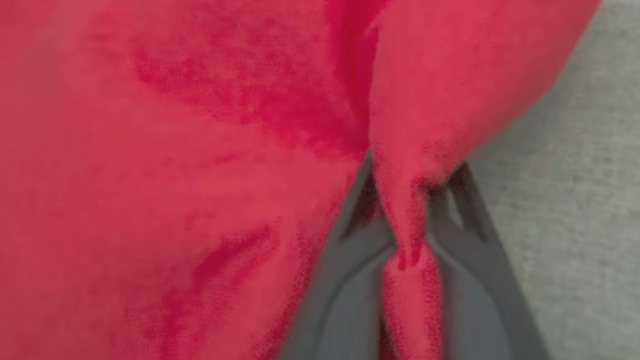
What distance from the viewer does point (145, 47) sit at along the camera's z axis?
0.13 metres

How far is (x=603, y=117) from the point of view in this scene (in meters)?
0.11

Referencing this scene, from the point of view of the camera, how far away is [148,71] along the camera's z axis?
5.01 inches

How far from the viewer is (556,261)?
102 mm

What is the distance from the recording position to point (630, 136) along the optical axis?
0.11 m

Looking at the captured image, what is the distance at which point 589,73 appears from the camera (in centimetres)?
12.0
